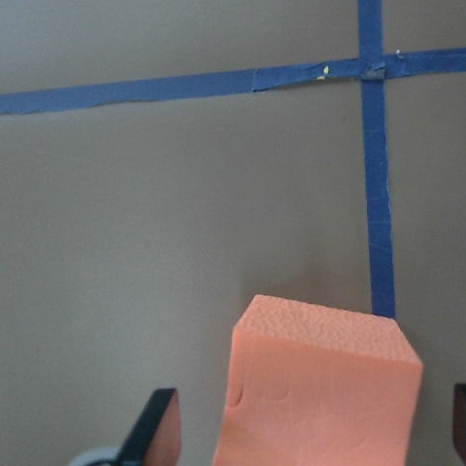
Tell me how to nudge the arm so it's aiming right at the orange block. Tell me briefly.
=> Needs 1 millimeter to the right and 18 millimeters up to point at the orange block.
